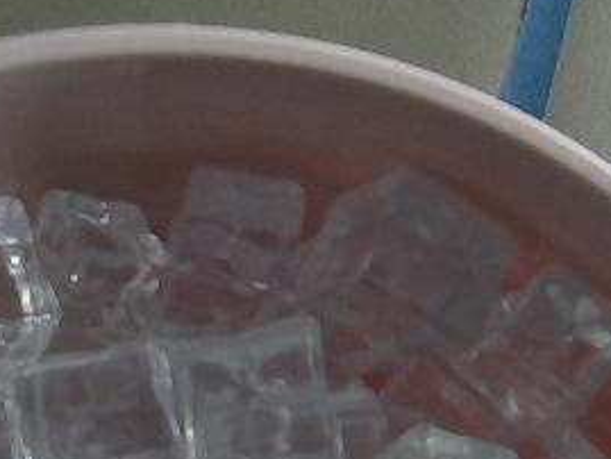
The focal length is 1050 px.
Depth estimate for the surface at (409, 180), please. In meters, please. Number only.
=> 0.160
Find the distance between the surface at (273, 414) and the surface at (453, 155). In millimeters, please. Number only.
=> 51
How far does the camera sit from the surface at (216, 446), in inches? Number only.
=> 6.5
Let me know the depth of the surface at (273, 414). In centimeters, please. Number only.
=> 16.8
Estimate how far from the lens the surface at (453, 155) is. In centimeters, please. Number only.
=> 14.8
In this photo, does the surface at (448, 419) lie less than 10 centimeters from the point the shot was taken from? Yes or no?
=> No.
